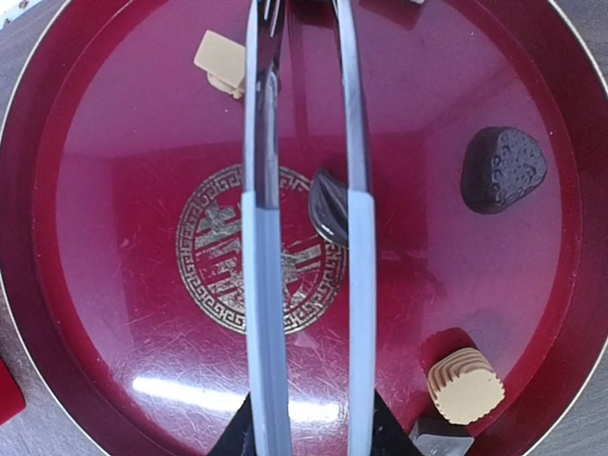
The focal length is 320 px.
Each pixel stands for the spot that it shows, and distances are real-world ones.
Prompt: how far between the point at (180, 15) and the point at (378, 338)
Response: 16.6 centimetres

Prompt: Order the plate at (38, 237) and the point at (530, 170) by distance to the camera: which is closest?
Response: The point at (530, 170)

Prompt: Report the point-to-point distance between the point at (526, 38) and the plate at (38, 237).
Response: 25.8 centimetres

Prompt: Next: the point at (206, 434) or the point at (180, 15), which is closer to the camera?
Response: The point at (180, 15)

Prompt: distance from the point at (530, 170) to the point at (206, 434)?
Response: 19.1 centimetres

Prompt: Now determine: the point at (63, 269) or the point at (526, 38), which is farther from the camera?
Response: The point at (63, 269)

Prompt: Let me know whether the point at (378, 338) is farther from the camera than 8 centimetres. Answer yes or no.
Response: Yes

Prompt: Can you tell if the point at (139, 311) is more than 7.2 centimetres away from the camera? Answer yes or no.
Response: Yes

